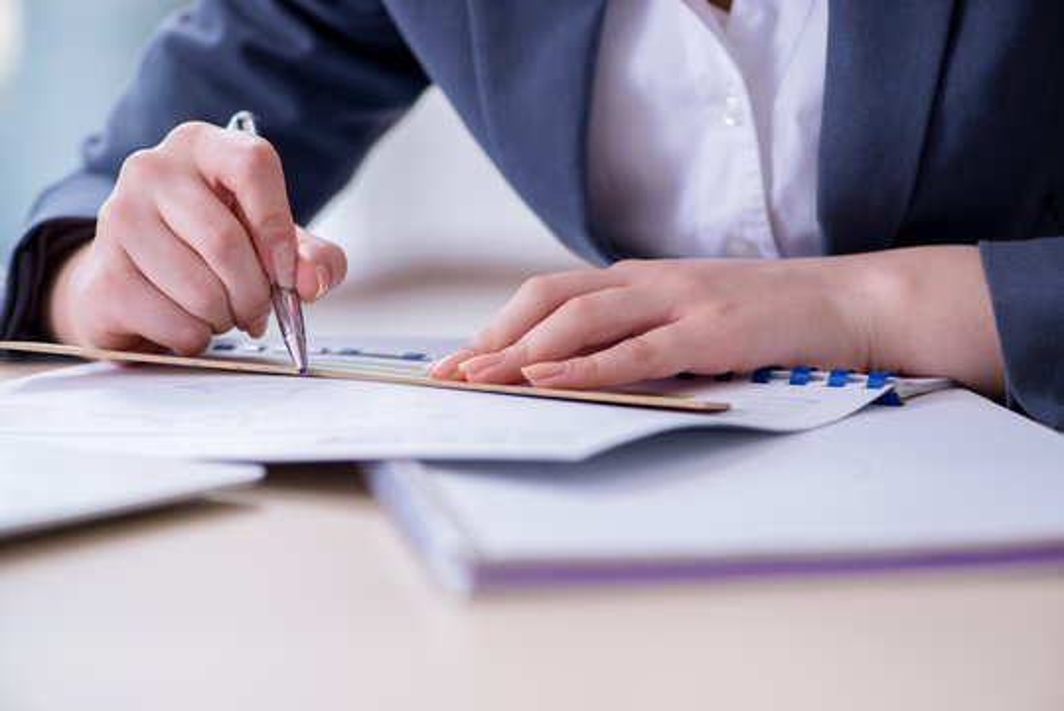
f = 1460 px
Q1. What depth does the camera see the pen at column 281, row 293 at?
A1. 627 millimetres.

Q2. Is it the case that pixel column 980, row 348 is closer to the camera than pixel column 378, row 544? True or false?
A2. False.

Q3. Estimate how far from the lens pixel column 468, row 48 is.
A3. 828 millimetres.

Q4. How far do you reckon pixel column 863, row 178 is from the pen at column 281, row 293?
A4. 298 millimetres.

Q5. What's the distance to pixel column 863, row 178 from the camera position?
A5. 730 millimetres.

